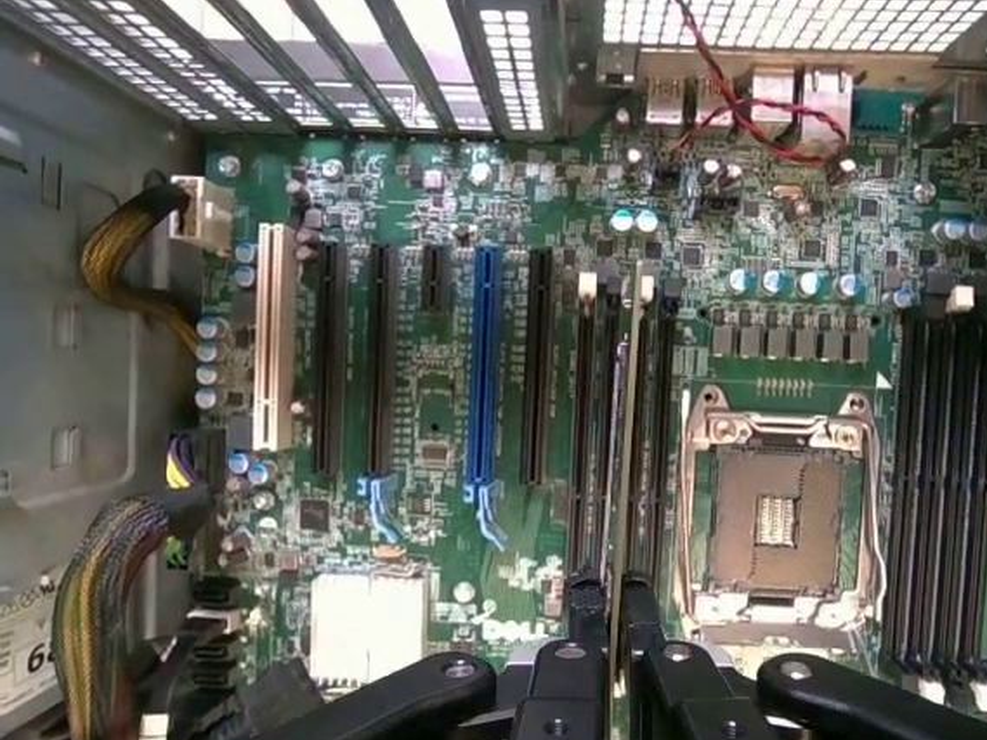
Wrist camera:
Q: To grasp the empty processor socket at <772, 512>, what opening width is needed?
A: I'd estimate 1.9 inches.
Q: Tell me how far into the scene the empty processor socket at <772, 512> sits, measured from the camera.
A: Approximately 10.4 inches.
